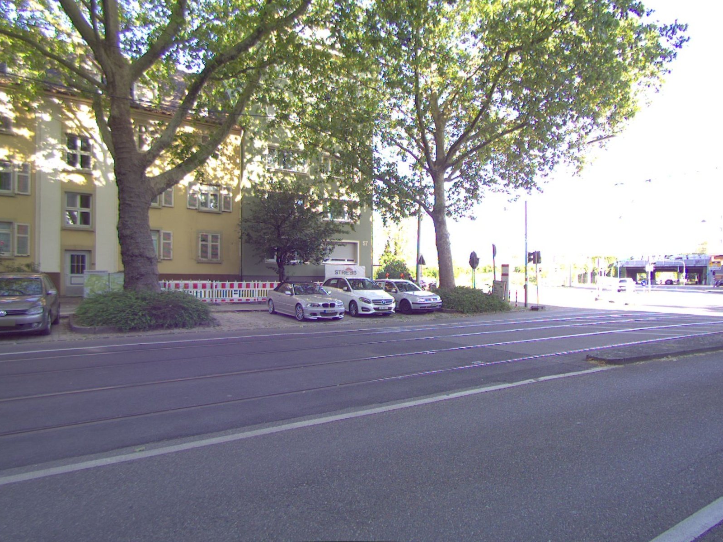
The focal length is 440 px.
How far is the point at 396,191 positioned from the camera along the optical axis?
2261cm

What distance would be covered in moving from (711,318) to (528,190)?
12.7 metres

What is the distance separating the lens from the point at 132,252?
13816mm

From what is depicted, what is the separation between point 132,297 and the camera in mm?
13226

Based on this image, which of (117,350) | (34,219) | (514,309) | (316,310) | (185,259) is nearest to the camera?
(117,350)

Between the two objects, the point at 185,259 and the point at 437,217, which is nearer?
the point at 437,217

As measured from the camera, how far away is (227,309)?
18118mm

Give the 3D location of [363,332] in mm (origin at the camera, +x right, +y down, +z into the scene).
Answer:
(56, 1473, 11159)

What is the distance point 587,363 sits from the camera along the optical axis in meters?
7.38

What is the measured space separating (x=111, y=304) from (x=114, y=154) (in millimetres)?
4601

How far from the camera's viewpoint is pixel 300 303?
15735mm

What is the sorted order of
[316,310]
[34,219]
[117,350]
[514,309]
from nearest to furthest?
1. [117,350]
2. [316,310]
3. [514,309]
4. [34,219]

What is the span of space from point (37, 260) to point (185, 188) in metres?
8.26

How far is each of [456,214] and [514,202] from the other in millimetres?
6570

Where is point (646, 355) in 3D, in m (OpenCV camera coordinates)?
(5.17, 1.47, 8.17)

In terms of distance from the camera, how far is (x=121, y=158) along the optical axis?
1376 cm

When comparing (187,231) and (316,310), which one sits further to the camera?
(187,231)

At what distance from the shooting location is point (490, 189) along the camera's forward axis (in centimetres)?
3096

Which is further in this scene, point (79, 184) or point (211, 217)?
point (211, 217)

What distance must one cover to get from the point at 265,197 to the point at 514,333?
15.5 metres

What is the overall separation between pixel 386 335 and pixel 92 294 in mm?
9244

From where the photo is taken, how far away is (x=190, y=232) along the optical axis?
86.0 ft

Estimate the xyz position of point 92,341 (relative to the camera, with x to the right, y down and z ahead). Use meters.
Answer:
(-5.88, 1.47, 9.58)
